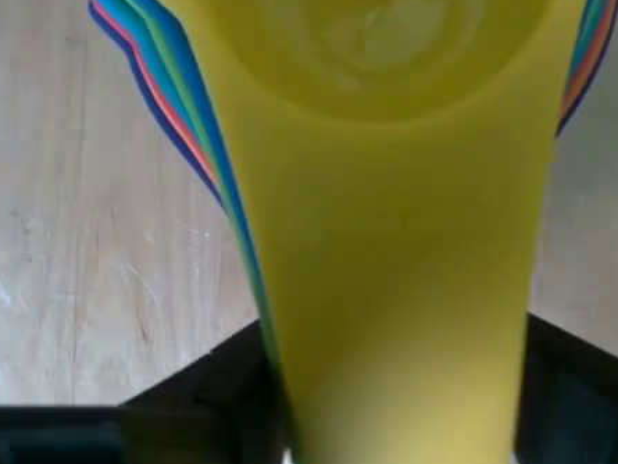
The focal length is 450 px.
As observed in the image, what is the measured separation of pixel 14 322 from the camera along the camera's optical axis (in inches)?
5.94

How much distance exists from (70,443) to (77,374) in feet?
0.423

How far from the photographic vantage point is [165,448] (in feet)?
0.142

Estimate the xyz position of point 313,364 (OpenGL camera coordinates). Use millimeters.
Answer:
(1, -21, -71)

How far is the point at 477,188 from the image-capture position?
0.198ft

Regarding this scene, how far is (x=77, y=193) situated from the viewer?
0.144m

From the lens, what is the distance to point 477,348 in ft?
0.225

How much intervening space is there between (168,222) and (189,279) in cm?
1.8

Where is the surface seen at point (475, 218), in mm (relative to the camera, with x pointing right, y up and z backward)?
(24, 2, -62)

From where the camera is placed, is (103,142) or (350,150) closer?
(350,150)

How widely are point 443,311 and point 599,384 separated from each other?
24mm

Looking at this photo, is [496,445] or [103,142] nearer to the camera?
[496,445]

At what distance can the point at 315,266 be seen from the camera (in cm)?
6.5

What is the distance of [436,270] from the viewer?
64 millimetres

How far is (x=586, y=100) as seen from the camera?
0.117m

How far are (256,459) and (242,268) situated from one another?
7.2 cm

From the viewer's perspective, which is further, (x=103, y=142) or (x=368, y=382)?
(x=103, y=142)

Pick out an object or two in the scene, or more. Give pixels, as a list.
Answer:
- yellow cup (383,40)
